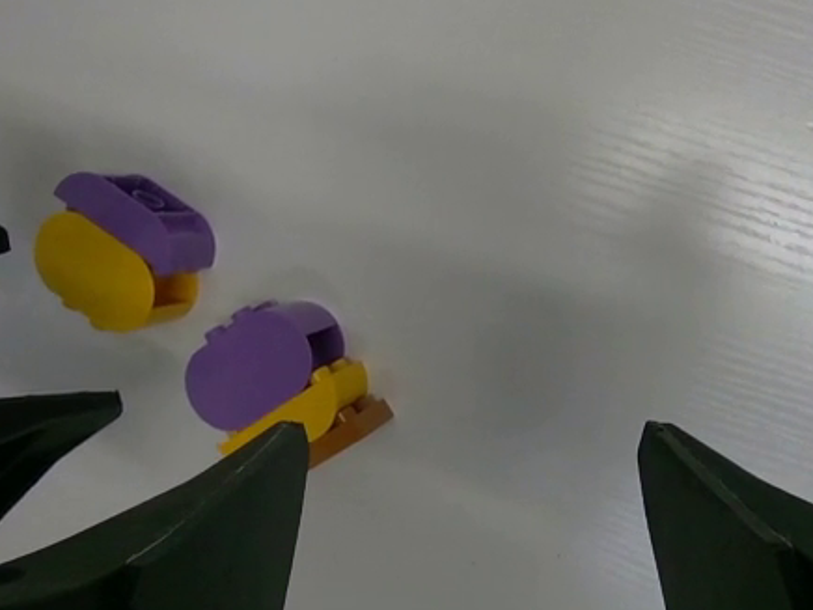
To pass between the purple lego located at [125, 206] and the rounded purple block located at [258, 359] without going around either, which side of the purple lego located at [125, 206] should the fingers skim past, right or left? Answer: right
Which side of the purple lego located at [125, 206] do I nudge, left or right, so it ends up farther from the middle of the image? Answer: right
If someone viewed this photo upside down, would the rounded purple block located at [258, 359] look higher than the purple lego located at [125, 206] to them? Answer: yes
